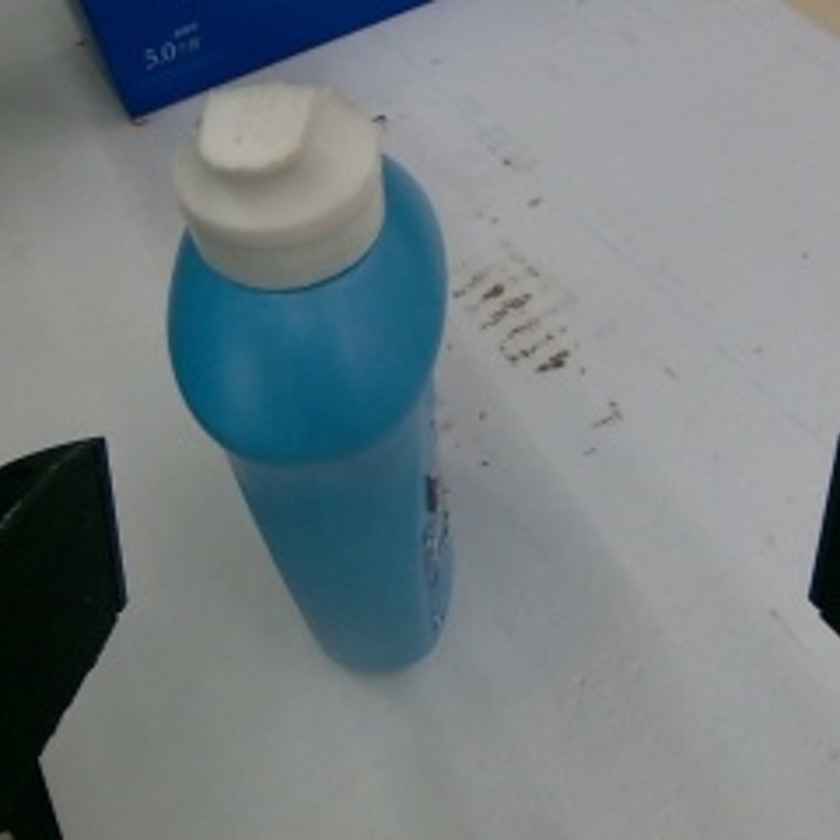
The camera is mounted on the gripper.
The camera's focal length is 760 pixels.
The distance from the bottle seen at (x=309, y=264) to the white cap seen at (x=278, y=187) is 0.014 m.
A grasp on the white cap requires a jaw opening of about 0.030 m.
